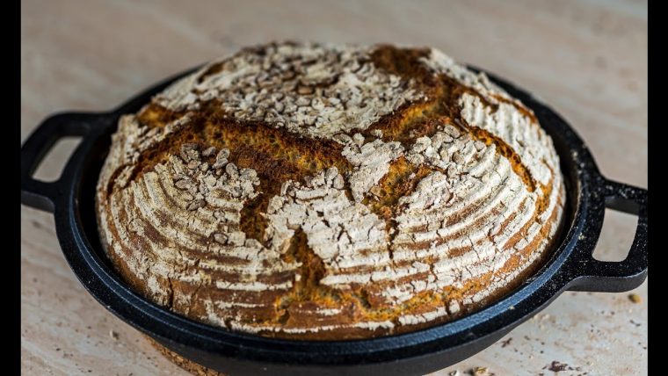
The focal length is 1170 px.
- What depth would a depth sensor at the camera report for the pan handle at (635, 256)? In cm, please. Answer in JSON.
- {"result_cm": 57.1}
- Give the depth of the point at (230, 162) relative to the camera. In cm, please. Answer in JSON.
- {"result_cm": 55.7}
- depth from camera for the point at (127, 259)
In cm, please. Answer in JSON.
- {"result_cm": 56.5}
- the camera and the point at (346, 300) more than 30 cm apart? Answer in JSON.
- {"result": true}
- Distance from the pan handle at (635, 256) to the point at (127, 259)? In cm, please. Answer in JSON.
- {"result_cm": 24.7}
- From this vantage point, how far off is the point at (239, 187)? In cm, please. Answer in JSON.
- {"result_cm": 54.6}
